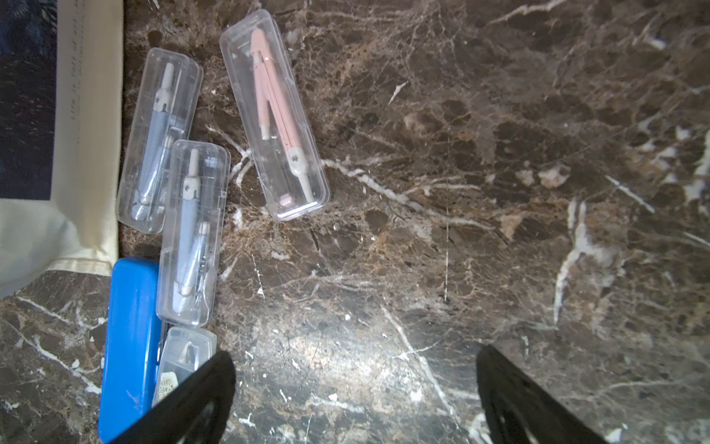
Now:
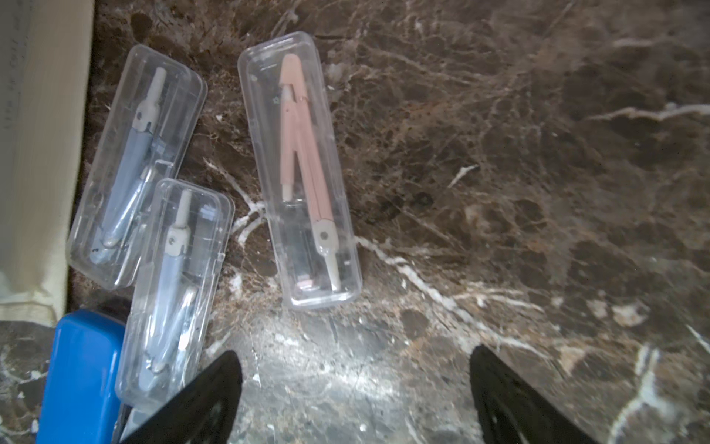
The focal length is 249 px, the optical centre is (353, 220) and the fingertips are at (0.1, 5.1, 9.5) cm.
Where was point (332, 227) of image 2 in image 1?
[300, 151]
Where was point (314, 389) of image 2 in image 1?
[306, 292]
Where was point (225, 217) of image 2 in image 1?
[224, 163]
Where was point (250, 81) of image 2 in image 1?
[231, 58]
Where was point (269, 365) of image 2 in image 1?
[269, 279]
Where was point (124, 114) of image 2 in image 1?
[147, 103]
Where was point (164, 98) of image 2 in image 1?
[174, 84]
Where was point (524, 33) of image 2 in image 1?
out of view
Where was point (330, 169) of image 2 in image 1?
[294, 108]
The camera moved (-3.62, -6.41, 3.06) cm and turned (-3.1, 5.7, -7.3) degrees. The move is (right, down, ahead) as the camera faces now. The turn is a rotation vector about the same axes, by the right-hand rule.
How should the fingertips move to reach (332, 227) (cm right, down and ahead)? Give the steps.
Match in image 1: (300, 151)
Lens distortion: small
Corrected for the turn = (300, 151) rotated by (3.1, -5.7, 7.3) degrees = (283, 126)
Shift in y = 126 - 227 = -101 px
Pixels from centre = 126 - 220 = -94 px
Depth = (focal length * move down - pixels from centre * move ahead) / shift = (249 * (-6.41) - (-94) * 3.06) / (-101) = (-1596.09 - (-287.64)) / (-101) = -1308.45 / (-101) = 13.0 cm
Right of the camera = (x - centre x) * depth / focal length = (332 - 353) * 13.0 / 249 = -1.1 cm
Down from the camera = (y - centre y) * depth / focal length = (227 - 220) * 13.0 / 249 = 0.4 cm
Offset = (right, down, depth) - fingertips = (-1.1, 0.4, 13.0) - (0.1, 5.1, 9.5) = (-1.2, -4.7, 3.5) cm
Would closing now pinch that exact spot? no
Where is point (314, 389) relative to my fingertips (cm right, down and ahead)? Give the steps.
Match in image 1: (306, 292)
Lens distortion: small
Corrected for the turn = (306, 292) rotated by (3.1, -5.7, 7.3) degrees = (273, 271)
Shift in y = 271 - 389 = -118 px
Pixels from centre = 271 - 220 = 51 px
Depth = (focal length * move down - pixels from centre * move ahead) / shift = (249 * (-6.41) - 51 * 3.06) / (-118) = (-1596.09 - 156.06) / (-118) = -1752.15 / (-118) = 14.8 cm
Right of the camera ≈ -2.3 cm
Down from the camera ≈ 9.3 cm
Offset = (right, down, depth) - fingertips = (-2.3, 9.3, 14.8) - (0.1, 5.1, 9.5) = (-2.4, 4.2, 5.3) cm
Would closing now pinch that exact spot? no
